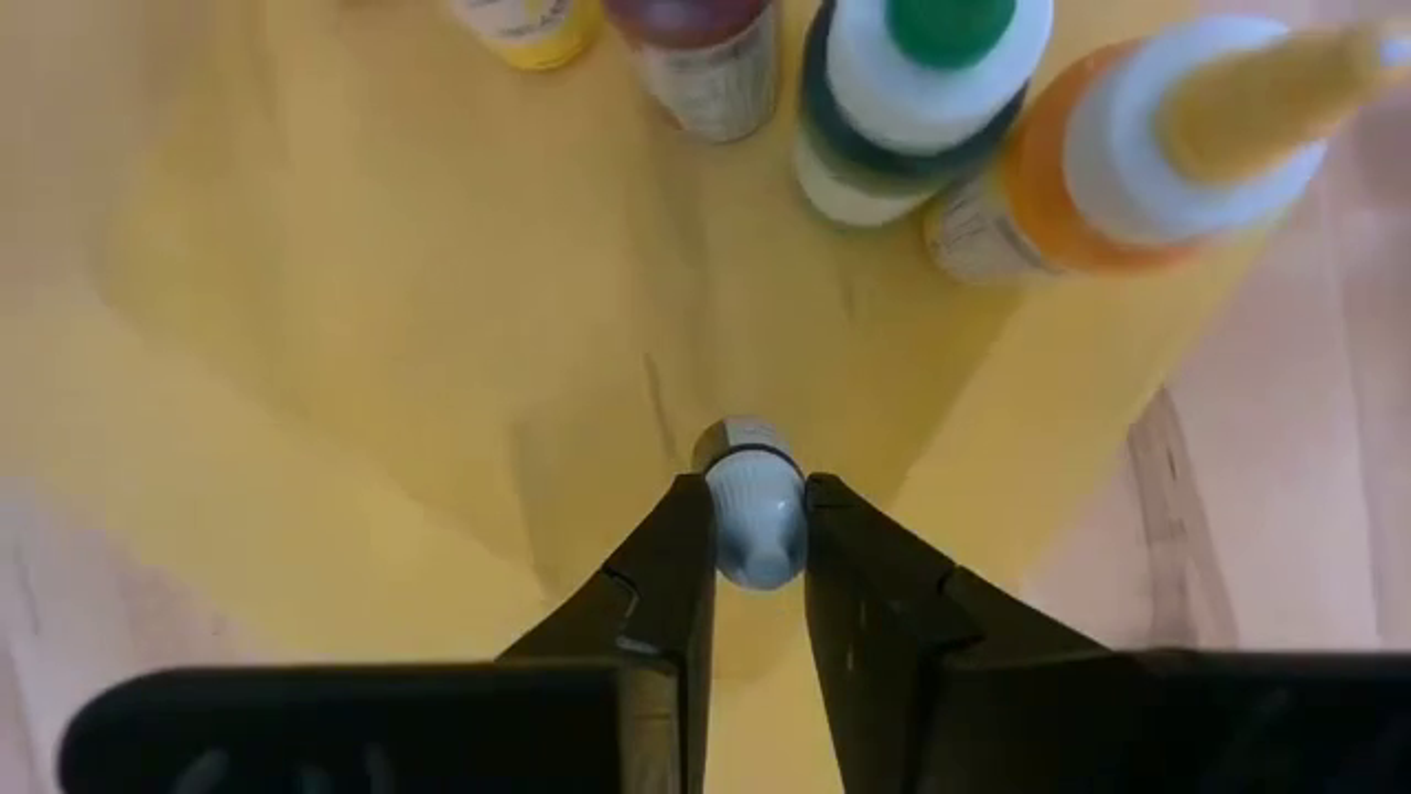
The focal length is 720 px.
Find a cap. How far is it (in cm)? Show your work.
Position in the image: (949, 31)
Edges: (891, 35), (999, 35)
Size in the image = 999 - 891 = 108 px
Actual size ~ 1.3 cm
Depth = focal length * actual size / size in the image = 720 * 1.3 / 108 = 8.7 cm
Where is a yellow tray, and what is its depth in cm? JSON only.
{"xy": [453, 285], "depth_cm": 19.9}
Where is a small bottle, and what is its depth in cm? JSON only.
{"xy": [1169, 144], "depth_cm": 8.7}
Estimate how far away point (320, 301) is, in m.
0.20
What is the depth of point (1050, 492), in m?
0.19
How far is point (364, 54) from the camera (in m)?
0.19
